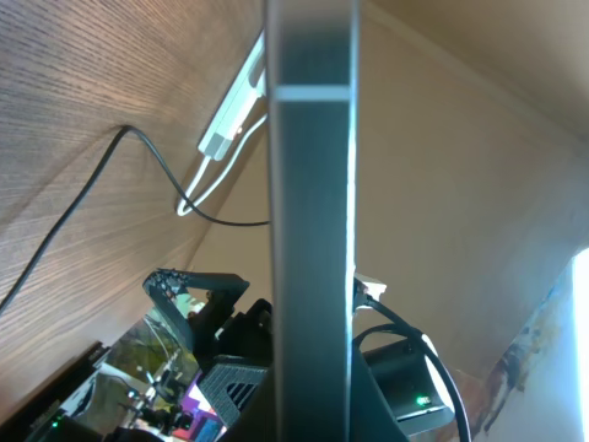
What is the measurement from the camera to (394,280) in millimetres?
933

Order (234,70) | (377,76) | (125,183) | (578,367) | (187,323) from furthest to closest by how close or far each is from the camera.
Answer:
(578,367) → (377,76) → (234,70) → (125,183) → (187,323)

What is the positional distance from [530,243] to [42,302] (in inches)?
37.53

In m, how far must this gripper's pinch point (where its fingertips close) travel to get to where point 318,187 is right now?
0.06

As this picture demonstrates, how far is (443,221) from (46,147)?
2.714 ft

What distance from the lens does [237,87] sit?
478mm

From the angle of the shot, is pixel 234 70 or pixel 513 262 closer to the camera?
pixel 234 70

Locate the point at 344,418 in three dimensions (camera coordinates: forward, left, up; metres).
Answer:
(0.061, -0.008, -0.031)

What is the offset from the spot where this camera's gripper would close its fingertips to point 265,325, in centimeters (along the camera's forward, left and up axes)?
(21.8, 2.8, -4.8)

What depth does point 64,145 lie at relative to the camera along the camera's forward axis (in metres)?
0.24

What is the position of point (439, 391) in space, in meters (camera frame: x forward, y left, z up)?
(0.284, -0.107, -0.125)

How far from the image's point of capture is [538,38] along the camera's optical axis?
23.14 inches

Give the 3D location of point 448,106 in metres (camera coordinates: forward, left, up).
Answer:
(0.844, -0.337, 0.250)

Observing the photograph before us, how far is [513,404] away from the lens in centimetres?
261.6

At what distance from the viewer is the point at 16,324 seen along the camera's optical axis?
318mm

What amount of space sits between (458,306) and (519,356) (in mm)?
2105

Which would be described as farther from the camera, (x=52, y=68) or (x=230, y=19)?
(x=230, y=19)

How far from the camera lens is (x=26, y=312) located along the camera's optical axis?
0.32 meters

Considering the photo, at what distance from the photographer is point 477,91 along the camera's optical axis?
2.734 ft

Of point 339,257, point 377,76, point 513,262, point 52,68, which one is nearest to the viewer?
point 339,257

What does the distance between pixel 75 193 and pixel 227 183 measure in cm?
54.1

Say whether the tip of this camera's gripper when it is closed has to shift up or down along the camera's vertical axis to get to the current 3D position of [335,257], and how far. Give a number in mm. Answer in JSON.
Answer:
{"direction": "up", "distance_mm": 29}

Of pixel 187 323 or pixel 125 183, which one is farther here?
pixel 125 183

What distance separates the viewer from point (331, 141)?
5.1 centimetres

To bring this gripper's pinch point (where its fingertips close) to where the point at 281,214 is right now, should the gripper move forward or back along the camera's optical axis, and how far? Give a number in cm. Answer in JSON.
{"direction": "back", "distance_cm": 4.1}

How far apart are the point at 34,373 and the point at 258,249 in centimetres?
56.7

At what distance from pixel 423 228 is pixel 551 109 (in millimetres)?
363
